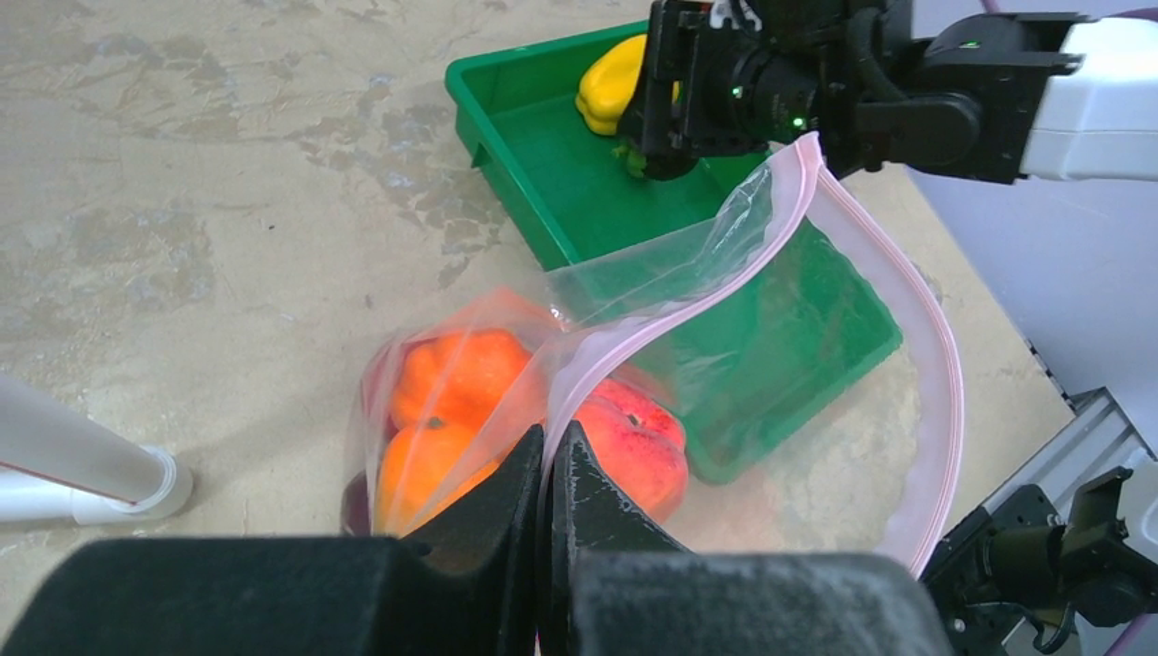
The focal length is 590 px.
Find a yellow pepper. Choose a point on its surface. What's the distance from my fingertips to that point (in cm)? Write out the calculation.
Where the fingertips would meet: at (556, 429), depth ≈ 14.8 cm
Yellow pepper: at (609, 81), depth ≈ 50.5 cm
Forward = object depth − fingertip depth = 50.5 − 14.8 = 35.7 cm
Right of the fingertips ≈ 2.7 cm
Down from the fingertips ≈ -24.1 cm
Distance = √(forward² + right² + down²) = √(35.7² + 2.7² + (-24.1)²) = 43.2 cm
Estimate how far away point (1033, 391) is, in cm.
62.4
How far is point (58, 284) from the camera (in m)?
0.354
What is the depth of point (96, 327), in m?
0.352
